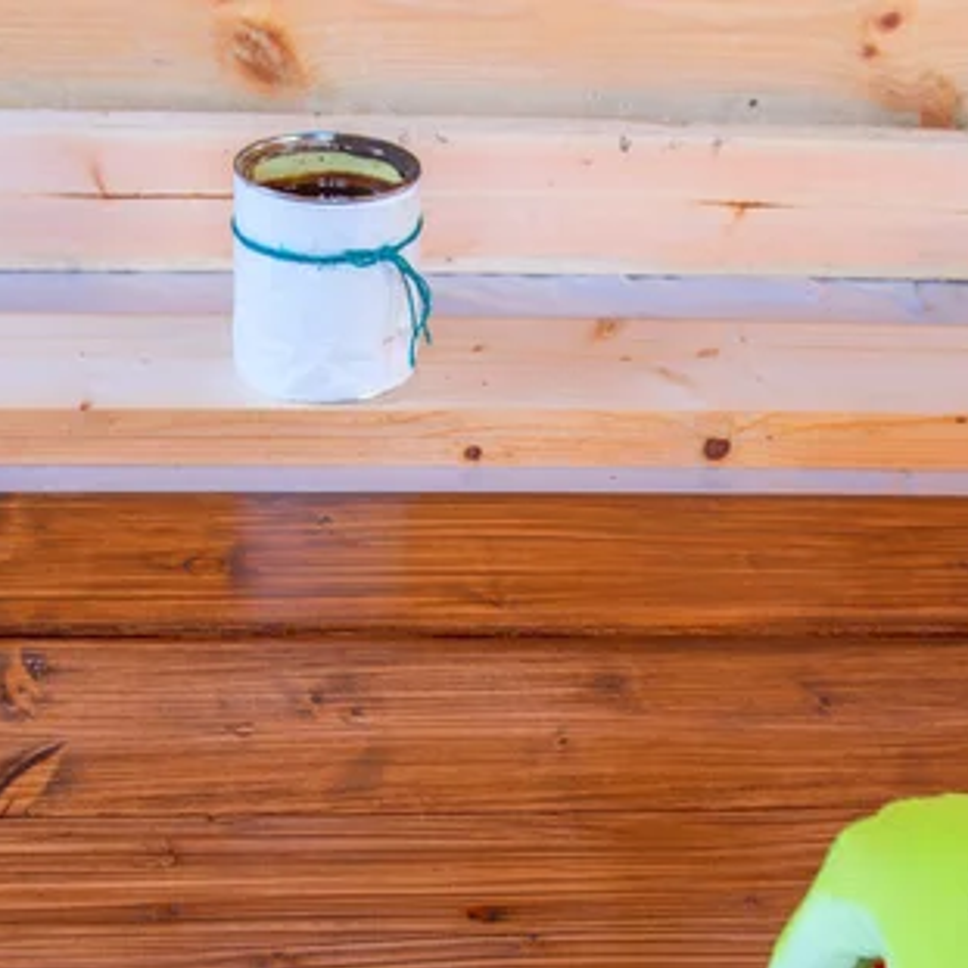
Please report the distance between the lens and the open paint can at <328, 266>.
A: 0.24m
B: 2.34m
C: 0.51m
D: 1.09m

D

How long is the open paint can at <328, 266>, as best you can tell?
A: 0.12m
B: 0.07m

A

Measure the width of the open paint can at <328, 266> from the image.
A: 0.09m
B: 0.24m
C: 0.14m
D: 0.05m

A

